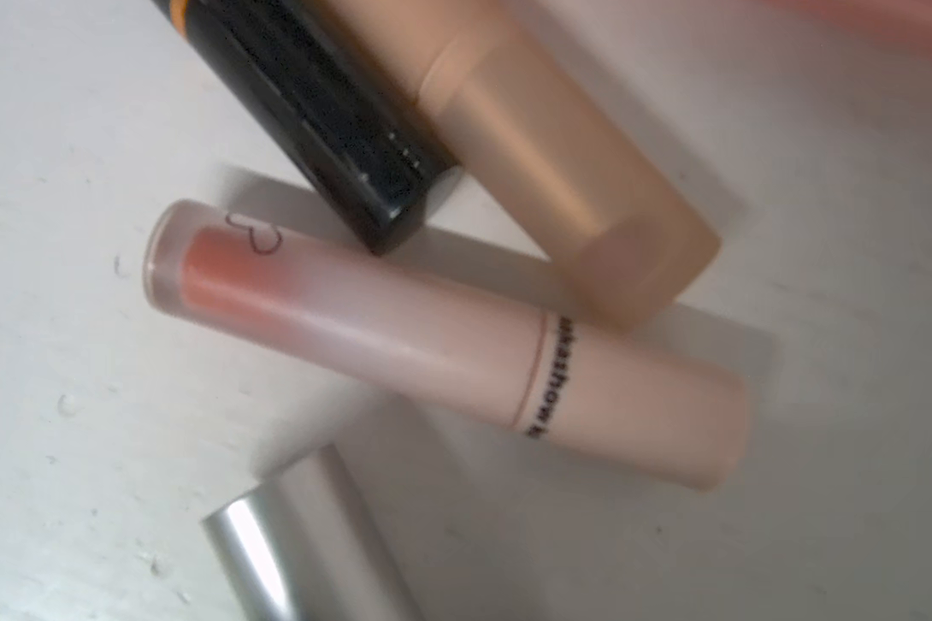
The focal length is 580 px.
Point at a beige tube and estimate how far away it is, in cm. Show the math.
Position in the image: (522, 125)
Edge pixels: (436, 127), (533, 39)
Span in the image = sqrt((533 - 436)**2 + (127 - 39)**2) = 131 px
Actual span ~ 1.9 cm
Depth = focal length * actual span / span in the image = 580 * 1.9 / 131 = 8.4 cm
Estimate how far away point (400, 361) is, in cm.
8.7
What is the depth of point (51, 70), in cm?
10.7
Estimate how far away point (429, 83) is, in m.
0.09
